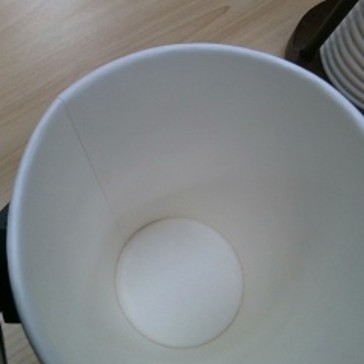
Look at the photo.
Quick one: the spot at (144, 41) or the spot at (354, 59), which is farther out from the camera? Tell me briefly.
Looks like the spot at (144, 41).
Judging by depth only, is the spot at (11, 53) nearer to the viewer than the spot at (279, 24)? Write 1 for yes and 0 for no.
1
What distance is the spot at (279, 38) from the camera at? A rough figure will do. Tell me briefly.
21 cm or so.
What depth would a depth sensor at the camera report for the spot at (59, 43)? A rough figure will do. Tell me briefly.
The spot at (59, 43) sits about 18 cm away.
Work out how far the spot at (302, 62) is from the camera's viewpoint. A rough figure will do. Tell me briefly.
Around 19 cm.
